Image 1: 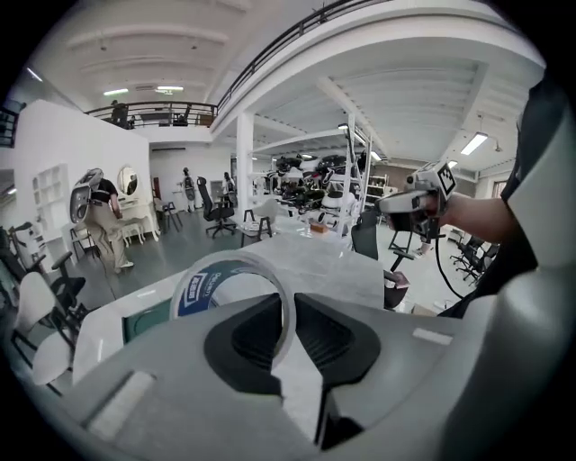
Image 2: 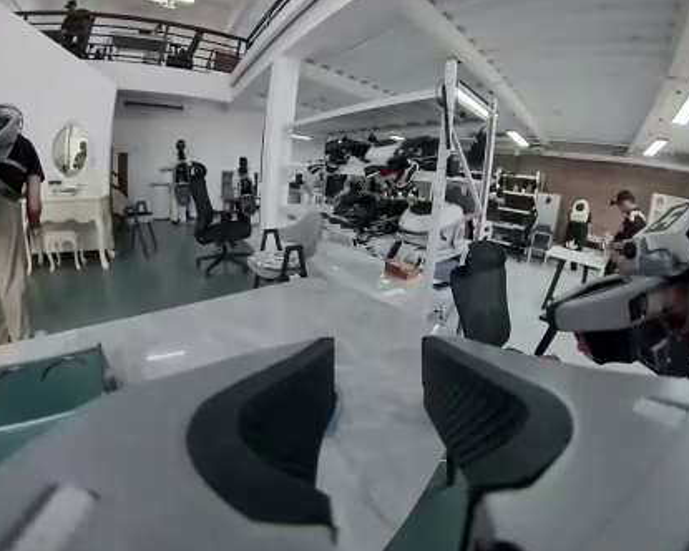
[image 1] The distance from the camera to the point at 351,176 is 1.13 m.
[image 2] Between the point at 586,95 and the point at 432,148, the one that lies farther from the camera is the point at 586,95.
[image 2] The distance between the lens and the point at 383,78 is 3.03 m.
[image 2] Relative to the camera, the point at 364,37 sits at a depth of 1.96 m.
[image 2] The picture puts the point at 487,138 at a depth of 1.32 m.
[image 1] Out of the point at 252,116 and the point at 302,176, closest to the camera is the point at 302,176.
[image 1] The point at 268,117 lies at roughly 2.94 m from the camera.
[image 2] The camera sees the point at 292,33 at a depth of 1.80 m.
